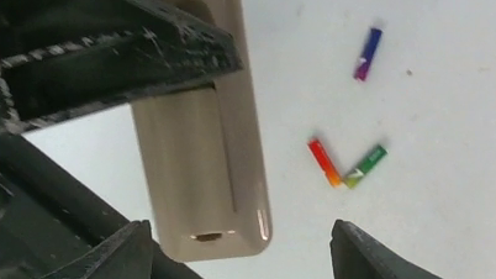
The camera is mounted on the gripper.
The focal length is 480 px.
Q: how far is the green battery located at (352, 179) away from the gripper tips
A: 268 mm
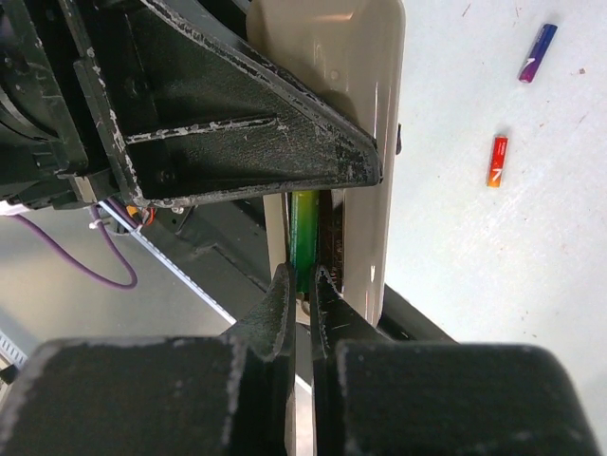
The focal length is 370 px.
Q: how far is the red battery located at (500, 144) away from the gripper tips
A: 254 mm
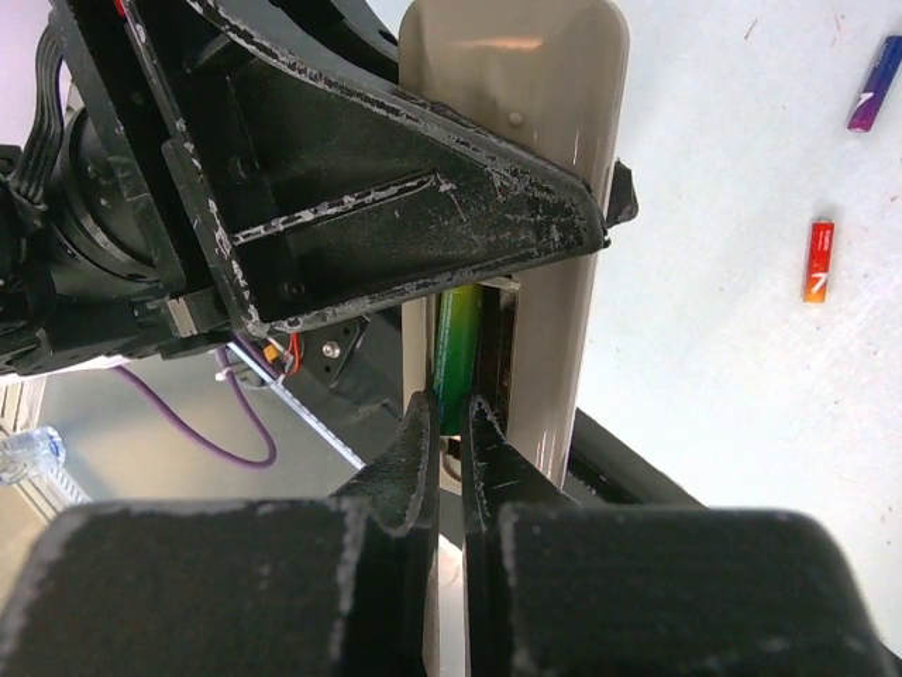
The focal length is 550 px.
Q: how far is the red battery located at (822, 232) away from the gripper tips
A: 252 mm
